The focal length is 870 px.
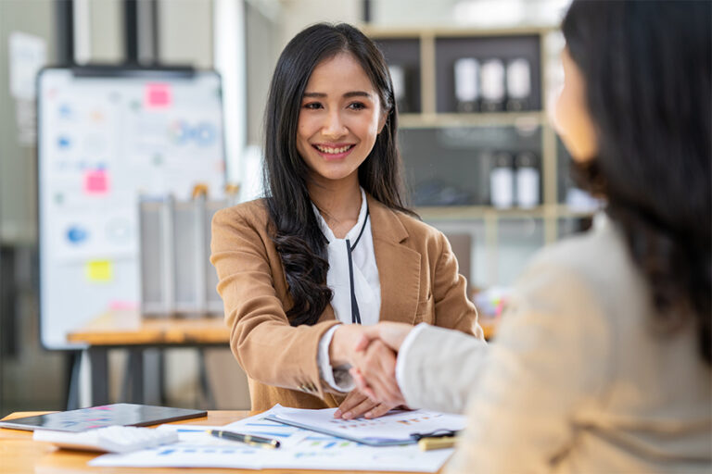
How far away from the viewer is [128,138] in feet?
13.2

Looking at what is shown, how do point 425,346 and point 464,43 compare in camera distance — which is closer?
point 425,346

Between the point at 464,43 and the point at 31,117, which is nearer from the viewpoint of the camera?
the point at 31,117

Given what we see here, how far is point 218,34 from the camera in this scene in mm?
5848

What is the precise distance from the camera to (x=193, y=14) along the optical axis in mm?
5824

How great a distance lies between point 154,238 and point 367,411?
191 centimetres

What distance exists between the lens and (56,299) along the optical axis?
3.85 m

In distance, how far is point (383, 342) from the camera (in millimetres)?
1274

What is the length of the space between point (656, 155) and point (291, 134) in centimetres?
106

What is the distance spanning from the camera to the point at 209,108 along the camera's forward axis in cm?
407

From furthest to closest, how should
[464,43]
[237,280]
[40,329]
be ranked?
1. [464,43]
2. [40,329]
3. [237,280]

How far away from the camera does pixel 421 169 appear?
6016 mm

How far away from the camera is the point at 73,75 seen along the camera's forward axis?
3.90m

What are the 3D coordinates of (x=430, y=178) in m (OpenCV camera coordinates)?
(0.51, -0.40, 5.94)

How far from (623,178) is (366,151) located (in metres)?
1.06

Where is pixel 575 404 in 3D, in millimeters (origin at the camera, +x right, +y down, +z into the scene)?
(198, 151, 785)

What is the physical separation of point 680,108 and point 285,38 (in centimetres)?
671

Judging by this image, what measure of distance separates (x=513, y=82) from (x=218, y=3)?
205cm

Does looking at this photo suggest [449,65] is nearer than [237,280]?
No

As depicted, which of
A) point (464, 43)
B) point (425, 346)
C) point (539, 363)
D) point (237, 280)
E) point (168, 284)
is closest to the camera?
point (539, 363)

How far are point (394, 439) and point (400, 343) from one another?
0.14 m

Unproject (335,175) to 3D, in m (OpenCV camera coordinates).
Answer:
(-0.04, -0.13, 1.79)

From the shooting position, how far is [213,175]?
4070 mm
